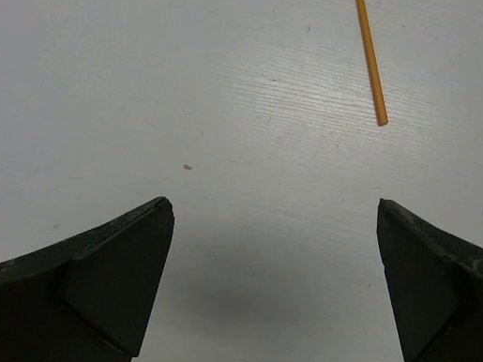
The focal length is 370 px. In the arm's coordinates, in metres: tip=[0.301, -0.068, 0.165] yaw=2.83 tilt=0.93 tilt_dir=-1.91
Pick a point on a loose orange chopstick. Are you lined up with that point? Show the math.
Loose orange chopstick: pixel (366, 31)
Going straight down, the gripper lands at: (274, 195)
Offset right in the image: about 0.074 m
Offset up in the image: about 0.134 m
Image right, in the arm's axes = (cos(yaw), sin(yaw)) = (cos(2.83), sin(2.83)) = (-0.952, 0.307)
Image up, in the arm's axes = (-sin(yaw), cos(yaw)) = (-0.307, -0.952)
Move = offset right * image right + offset up * image up = 0.074 * (-0.952, 0.307) + 0.134 * (-0.307, -0.952) = (-0.112, -0.105) m
Target = tip + move = (0.301, -0.068) + (-0.112, -0.105) = (0.189, -0.173) m
Distance to move = sqrt((-0.112)^2 + (-0.105)^2) = 0.154 m
Lined up (within 0.02 m)? 0.154 >= 0.02, so no
